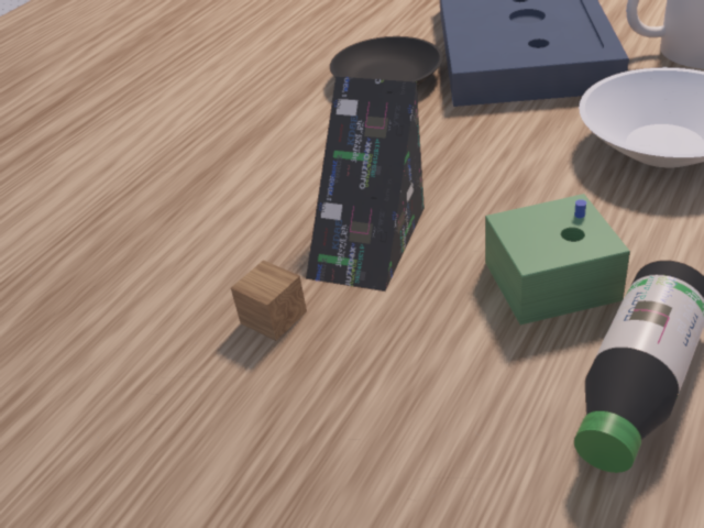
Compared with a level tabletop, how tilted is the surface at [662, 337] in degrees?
20 deg
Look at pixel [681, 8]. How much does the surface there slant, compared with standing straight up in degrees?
0 deg
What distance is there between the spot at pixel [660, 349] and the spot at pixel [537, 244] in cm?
10.8 centimetres
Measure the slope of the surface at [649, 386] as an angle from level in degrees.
37 deg
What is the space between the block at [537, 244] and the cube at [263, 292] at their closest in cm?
12.8 centimetres
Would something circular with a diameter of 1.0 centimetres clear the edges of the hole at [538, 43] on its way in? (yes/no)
yes
